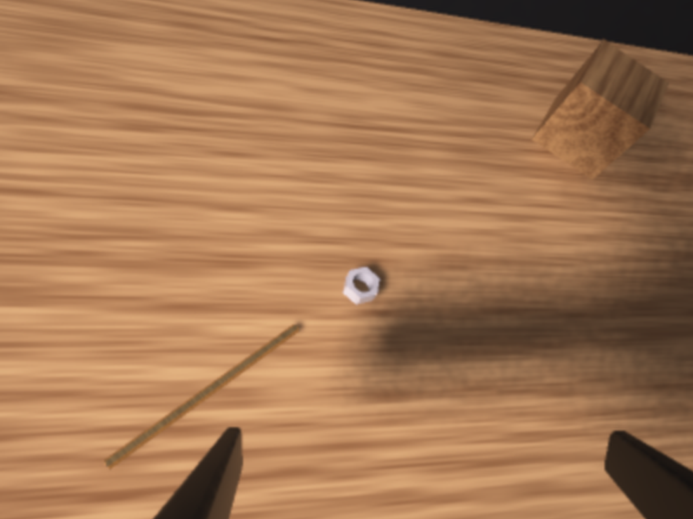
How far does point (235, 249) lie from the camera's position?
20.6 cm

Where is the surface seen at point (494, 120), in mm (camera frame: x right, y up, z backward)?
(79, 72, -279)

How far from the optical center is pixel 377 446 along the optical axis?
0.18 metres

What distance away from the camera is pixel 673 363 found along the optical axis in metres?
0.23

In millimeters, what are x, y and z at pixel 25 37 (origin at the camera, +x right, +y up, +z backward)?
(-139, 95, -229)

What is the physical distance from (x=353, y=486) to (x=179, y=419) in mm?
66

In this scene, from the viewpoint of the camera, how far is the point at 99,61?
0.765ft

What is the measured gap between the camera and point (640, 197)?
281 mm

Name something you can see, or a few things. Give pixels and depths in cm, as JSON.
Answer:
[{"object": "block", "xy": [601, 110], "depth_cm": 25.0}, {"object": "nut", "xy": [363, 276], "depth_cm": 21.1}]

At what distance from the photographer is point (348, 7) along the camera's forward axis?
0.955 ft

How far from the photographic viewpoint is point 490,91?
289 mm

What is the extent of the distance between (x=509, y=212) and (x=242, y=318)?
14.2cm

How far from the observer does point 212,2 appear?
0.877 ft
